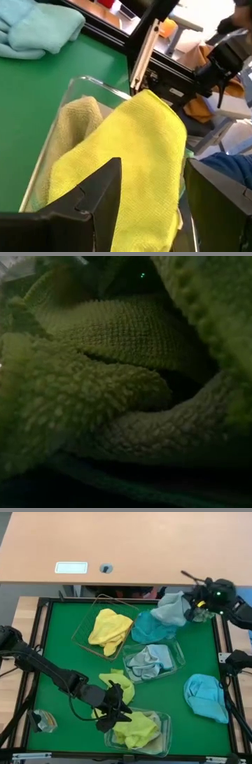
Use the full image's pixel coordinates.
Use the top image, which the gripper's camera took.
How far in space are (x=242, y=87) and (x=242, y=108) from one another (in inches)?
7.12

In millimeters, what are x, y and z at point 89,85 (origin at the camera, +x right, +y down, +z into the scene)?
(-41, -45, 253)

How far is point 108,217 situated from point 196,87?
0.601m

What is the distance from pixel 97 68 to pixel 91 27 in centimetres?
11.5

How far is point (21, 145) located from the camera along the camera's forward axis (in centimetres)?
27.4

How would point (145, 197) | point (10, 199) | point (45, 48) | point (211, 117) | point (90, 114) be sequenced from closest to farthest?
point (145, 197) → point (90, 114) → point (10, 199) → point (45, 48) → point (211, 117)

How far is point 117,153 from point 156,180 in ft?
0.117

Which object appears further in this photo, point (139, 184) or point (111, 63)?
point (111, 63)

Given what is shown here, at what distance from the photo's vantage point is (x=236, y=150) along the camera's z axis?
1.847m

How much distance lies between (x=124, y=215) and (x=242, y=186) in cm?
10.7

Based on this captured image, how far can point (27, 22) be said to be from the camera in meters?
0.339

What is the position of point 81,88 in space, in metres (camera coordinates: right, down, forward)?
(-0.049, -0.041, 0.249)

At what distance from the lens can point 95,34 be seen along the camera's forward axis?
493 mm

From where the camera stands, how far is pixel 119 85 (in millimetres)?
457

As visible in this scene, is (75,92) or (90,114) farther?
(75,92)

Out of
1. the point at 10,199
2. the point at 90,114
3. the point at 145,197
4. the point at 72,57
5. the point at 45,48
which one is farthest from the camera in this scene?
the point at 72,57

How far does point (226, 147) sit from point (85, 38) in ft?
5.969

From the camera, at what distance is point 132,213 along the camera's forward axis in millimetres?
163

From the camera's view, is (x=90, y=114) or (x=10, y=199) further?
(x=10, y=199)

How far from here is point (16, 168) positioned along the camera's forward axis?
0.256 metres

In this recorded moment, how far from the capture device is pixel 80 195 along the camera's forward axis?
0.222 feet

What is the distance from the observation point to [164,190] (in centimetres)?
16.8

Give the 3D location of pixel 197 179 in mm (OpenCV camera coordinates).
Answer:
(27, 20, 85)
